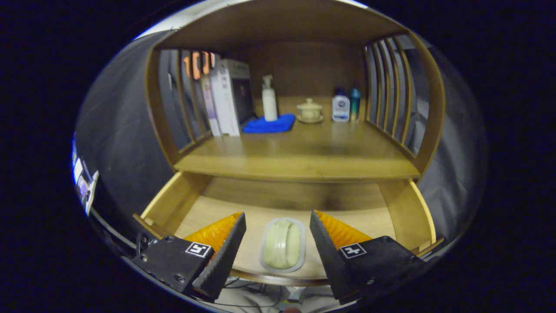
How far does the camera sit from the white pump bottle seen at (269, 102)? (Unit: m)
0.43 m
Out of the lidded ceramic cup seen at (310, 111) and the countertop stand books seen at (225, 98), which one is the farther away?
the lidded ceramic cup
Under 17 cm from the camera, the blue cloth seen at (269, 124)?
no
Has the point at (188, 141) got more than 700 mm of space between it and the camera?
yes
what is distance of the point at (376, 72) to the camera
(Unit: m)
0.25 m
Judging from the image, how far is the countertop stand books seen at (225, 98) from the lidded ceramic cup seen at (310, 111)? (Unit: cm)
25 cm
